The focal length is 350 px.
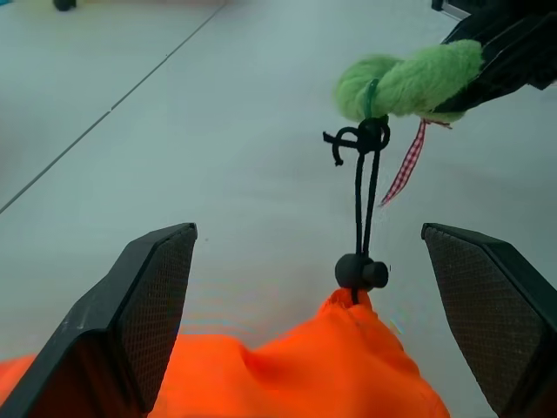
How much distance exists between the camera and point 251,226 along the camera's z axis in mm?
180

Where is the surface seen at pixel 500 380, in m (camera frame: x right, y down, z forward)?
(0.045, 0.035, 0.069)

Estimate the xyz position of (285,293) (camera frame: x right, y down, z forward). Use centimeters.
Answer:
(0.3, 3.7, 15.6)

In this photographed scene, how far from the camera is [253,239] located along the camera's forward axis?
17.5 centimetres

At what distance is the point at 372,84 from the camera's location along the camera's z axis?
0.135m

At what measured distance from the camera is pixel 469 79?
5.12 inches

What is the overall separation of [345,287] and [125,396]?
8.5 cm

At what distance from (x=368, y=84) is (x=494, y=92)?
54 millimetres

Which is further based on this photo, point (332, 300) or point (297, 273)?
point (297, 273)

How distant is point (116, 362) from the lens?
6.0 cm

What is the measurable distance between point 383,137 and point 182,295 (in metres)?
0.100

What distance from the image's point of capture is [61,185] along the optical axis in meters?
0.194

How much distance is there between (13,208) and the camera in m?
0.182

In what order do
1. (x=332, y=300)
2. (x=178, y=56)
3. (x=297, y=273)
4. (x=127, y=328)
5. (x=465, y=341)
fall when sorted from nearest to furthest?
(x=127, y=328) < (x=465, y=341) < (x=332, y=300) < (x=297, y=273) < (x=178, y=56)

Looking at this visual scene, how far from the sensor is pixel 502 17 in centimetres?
14.0

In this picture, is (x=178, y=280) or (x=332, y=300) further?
(x=332, y=300)

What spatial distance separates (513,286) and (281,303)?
10.0cm

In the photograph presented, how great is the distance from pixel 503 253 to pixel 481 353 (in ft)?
0.074

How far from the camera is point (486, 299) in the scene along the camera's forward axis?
7.4cm

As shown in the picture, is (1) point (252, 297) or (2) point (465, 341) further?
(1) point (252, 297)

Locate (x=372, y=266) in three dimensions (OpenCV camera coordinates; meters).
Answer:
(0.034, 0.020, 0.124)

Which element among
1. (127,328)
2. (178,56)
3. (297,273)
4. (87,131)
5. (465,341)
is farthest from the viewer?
(178,56)
